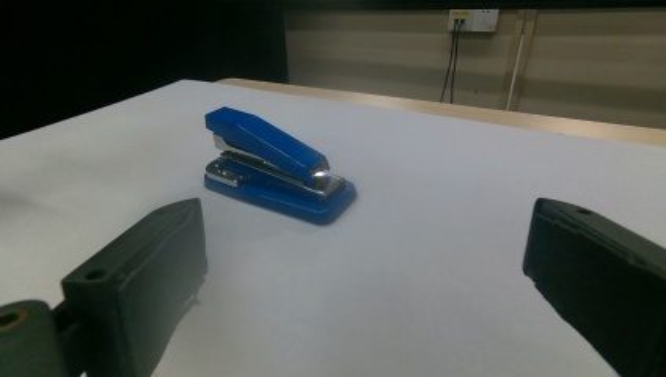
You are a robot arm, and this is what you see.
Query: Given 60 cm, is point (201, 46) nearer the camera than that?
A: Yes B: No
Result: B
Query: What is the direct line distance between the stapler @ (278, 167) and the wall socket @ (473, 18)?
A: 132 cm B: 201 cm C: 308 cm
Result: A
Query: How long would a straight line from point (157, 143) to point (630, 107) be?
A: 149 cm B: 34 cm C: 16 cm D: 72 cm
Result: A
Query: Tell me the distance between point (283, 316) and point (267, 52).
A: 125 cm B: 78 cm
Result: A
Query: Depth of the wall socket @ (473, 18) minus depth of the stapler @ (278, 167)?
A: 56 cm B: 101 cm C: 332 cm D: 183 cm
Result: B
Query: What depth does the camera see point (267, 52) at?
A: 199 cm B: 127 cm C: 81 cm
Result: B
